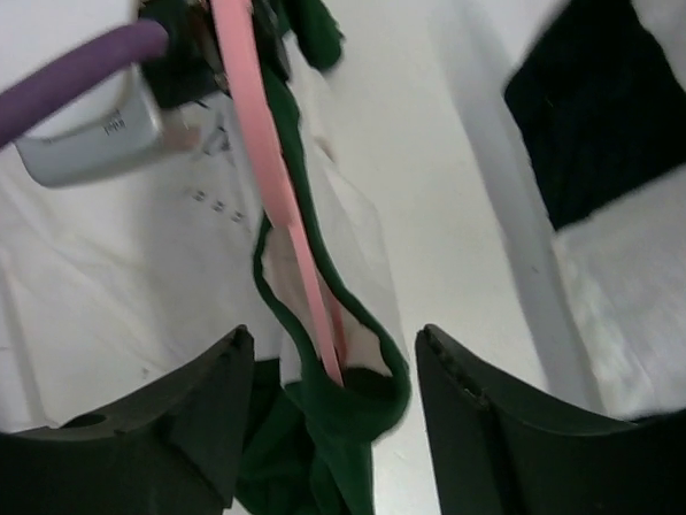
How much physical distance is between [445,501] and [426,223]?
34.3 centimetres

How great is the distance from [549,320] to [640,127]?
0.192 m

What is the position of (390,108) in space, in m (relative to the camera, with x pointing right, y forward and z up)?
(0.047, 0.468, 0.154)

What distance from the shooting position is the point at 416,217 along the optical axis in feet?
1.430

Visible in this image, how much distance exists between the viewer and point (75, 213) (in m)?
0.373

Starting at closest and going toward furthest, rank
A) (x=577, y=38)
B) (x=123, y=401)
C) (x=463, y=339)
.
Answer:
1. (x=123, y=401)
2. (x=577, y=38)
3. (x=463, y=339)

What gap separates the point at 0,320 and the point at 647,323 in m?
0.468

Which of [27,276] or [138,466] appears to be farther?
[27,276]

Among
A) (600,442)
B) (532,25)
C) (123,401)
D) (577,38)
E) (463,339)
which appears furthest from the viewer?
(532,25)

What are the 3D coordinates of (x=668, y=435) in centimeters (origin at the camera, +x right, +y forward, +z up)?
(2.9, 4.0, -1.6)

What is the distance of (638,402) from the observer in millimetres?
306

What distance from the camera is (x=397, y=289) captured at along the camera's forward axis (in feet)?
1.350

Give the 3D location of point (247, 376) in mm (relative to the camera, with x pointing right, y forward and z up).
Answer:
(-30, 136, -37)

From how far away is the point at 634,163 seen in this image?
1.009 ft

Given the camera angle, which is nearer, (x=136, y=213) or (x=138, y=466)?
(x=138, y=466)

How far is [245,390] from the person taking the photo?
130 millimetres

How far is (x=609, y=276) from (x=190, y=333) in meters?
0.325

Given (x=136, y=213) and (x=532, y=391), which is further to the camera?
(x=136, y=213)

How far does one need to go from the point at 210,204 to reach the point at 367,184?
15.1cm

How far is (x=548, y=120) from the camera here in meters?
0.377

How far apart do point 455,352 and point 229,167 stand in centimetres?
30.9

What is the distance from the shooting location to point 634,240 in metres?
0.303

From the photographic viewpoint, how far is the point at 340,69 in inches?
18.58
